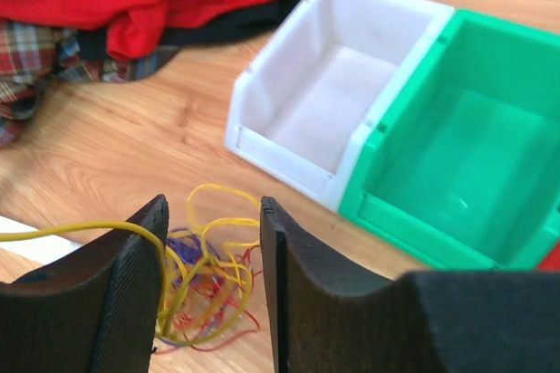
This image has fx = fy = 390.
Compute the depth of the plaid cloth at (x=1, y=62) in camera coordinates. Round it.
About 43cm.
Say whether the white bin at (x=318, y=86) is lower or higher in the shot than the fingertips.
In the shot, the white bin at (x=318, y=86) appears higher than the fingertips.
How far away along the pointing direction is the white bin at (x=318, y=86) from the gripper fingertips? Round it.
23cm forward.
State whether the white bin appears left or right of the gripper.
Right, I think.
